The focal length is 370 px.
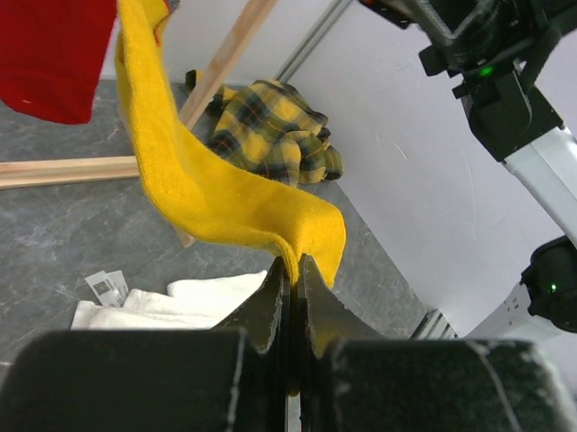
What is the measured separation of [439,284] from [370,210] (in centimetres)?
24.5

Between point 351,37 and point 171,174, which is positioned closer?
point 171,174

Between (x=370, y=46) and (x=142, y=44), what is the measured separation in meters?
0.825

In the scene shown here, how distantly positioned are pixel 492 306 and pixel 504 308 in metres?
0.393

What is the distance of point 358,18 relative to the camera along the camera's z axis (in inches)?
33.75

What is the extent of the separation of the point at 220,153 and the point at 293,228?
0.532 meters

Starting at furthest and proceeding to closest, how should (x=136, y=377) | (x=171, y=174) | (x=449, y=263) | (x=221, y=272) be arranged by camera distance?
(x=449, y=263) → (x=221, y=272) → (x=171, y=174) → (x=136, y=377)

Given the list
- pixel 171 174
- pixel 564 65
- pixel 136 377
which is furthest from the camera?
pixel 564 65

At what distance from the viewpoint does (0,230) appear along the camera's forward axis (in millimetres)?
428

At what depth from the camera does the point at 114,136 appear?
597mm

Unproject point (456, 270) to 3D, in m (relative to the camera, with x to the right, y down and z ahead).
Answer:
(0.392, 0.126, 0.852)

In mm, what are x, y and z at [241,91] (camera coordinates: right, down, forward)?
(-95, -256, 763)

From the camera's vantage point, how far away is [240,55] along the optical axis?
0.441m

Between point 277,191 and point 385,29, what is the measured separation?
80.7 centimetres

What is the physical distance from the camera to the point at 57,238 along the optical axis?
18.10 inches

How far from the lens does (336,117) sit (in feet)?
3.117

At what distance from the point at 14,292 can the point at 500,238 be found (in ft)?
2.753

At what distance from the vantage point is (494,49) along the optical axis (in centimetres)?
28.6

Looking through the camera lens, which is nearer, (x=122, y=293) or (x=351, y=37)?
(x=122, y=293)

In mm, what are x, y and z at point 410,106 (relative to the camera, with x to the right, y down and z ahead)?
(276, -249, 833)

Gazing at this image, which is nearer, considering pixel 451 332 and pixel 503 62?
pixel 503 62

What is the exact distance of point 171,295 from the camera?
49.9 cm

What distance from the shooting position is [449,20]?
0.186 meters
